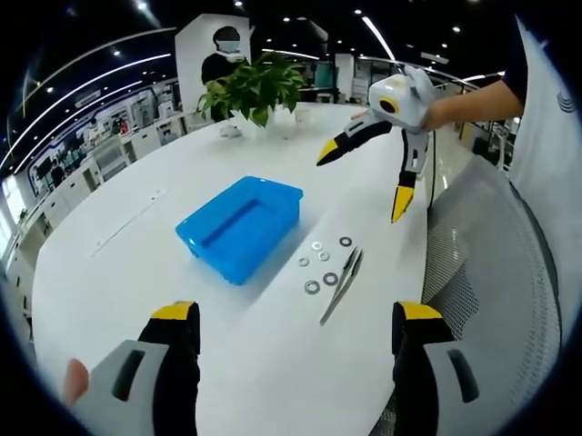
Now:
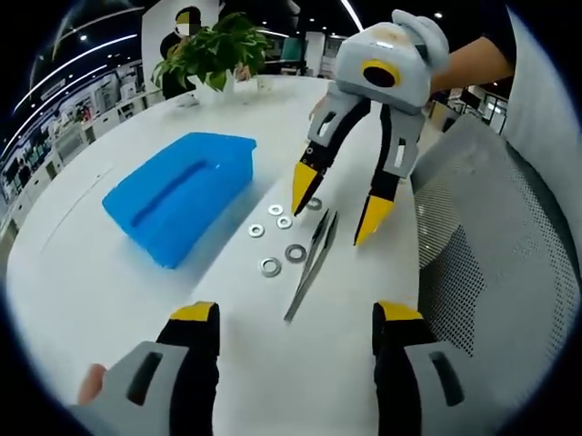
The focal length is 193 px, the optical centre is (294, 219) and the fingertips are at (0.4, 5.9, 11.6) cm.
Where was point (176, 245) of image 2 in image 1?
[243, 268]
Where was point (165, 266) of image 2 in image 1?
[232, 283]
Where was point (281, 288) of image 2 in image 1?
[319, 302]
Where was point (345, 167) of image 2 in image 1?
[371, 209]
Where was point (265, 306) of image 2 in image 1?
[307, 314]
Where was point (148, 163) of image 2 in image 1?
[214, 201]
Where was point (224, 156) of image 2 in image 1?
[276, 200]
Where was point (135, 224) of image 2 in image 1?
[205, 248]
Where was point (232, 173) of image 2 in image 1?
[283, 214]
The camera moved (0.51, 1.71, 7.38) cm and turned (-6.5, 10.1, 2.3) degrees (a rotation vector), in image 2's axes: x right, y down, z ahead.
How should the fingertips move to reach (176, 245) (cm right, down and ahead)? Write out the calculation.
In image 1: (243, 268)
Lens distortion: too large to triangulate
Estimated depth: about 14.6 cm
Right of the camera: about -10.4 cm
Down from the camera: about 2.4 cm
From the fingertips = (right, down, depth) - fingertips = (-10.4, 2.4, 14.6) - (0.4, 5.9, 11.6) = (-10.8, -3.5, 3.0) cm
Between the fingers? no
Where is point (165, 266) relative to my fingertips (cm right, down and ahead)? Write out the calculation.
In image 1: (232, 283)
Lens distortion: too large to triangulate
Estimated depth: about 14.0 cm
Right of the camera: about -11.6 cm
Down from the camera: about 4.3 cm
From the fingertips = (right, down, depth) - fingertips = (-11.6, 4.3, 14.0) - (0.4, 5.9, 11.6) = (-12.0, -1.6, 2.4) cm
Between the fingers? no
